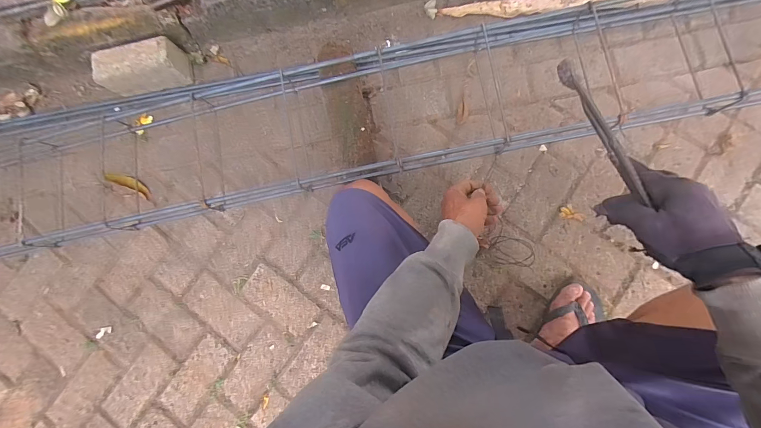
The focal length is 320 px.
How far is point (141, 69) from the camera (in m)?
0.813
